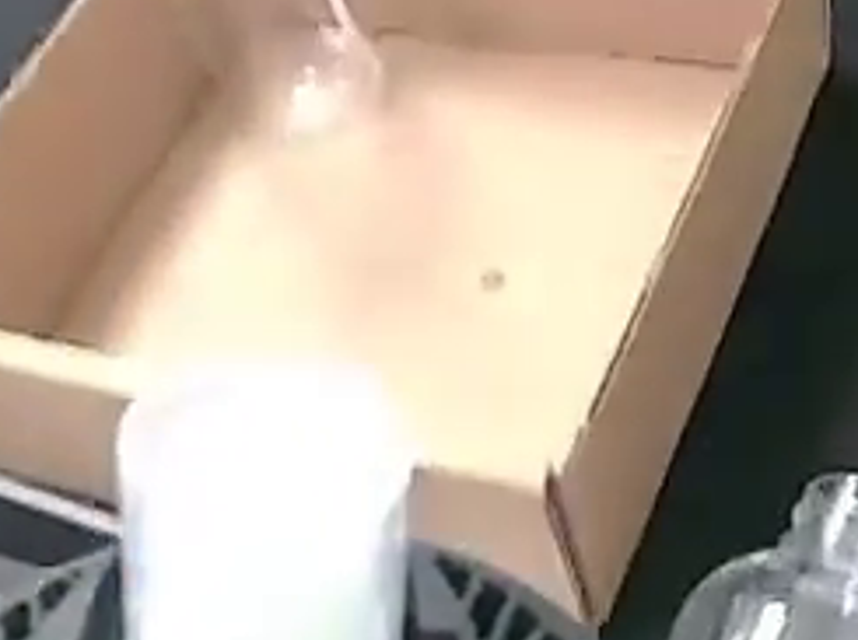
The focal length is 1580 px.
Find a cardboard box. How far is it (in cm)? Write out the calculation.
Location: (527, 246)
Endpoints: (15, 81), (750, 258)
Span in the image = sqrt((750 - 15)**2 + (258 - 81)**2) = 756 px
True span ~ 14.7 cm
Distance = focal length * true span / span in the image = 1580 * 14.7 / 756 = 30.7 cm
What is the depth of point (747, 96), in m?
0.274
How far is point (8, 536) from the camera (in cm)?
30.9
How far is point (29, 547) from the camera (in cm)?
30.7
